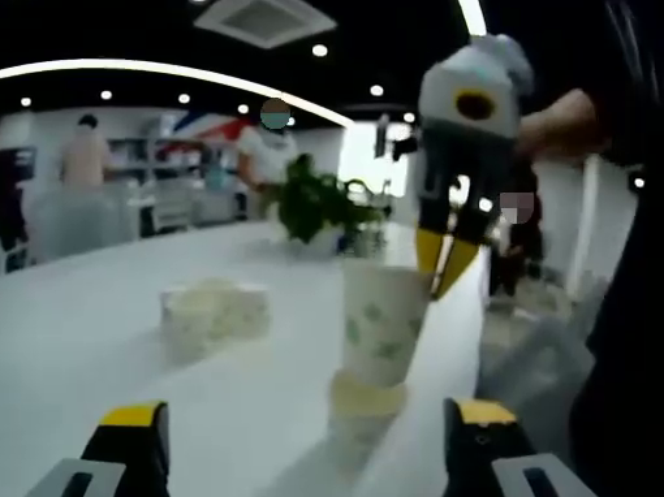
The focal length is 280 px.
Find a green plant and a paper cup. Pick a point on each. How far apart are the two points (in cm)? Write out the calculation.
Green plant: at (317, 203), depth ≈ 79.3 cm
Paper cup: at (383, 320), depth ≈ 17.6 cm
Offset across the image ≈ 26.6 cm
Depth offset = 79.3 - 17.6 = 61.7 cm
Straight-line distance = sqrt(offset across the image^2 + depth offset^2) = sqrt(26.6^2 + 61.7^2) = 67.2 cm
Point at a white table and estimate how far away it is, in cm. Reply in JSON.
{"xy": [76, 357], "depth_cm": 32.5}
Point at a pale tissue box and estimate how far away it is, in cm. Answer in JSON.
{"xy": [215, 318], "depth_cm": 41.2}
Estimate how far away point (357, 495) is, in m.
0.204
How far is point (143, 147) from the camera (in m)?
3.931
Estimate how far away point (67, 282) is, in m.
0.566
